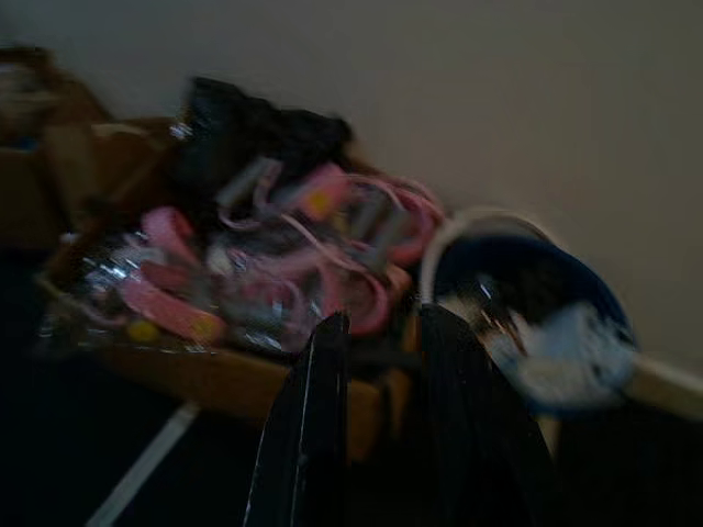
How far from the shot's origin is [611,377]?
581 mm

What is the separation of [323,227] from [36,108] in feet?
2.25

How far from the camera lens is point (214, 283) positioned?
0.59 metres

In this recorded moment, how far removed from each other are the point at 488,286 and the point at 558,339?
12.4cm

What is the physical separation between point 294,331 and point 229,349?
0.09 metres

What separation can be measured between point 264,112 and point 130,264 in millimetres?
334

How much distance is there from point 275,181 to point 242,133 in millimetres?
106

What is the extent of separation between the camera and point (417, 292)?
61.8cm

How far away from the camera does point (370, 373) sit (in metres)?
0.55

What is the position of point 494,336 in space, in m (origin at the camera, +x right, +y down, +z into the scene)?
(0.211, 0.116, 0.657)

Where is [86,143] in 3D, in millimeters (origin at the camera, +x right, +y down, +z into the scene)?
(-494, -214, 823)

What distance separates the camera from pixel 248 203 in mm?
670

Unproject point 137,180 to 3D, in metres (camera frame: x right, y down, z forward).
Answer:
(-0.347, -0.126, 0.719)

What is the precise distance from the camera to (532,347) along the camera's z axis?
2.093ft

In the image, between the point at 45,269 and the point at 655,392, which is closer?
the point at 45,269

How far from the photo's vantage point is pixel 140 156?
0.89m

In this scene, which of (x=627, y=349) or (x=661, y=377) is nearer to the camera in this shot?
(x=627, y=349)

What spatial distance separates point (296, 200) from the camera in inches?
23.58

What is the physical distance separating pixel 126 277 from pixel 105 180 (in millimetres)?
414

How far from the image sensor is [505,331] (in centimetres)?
66.2
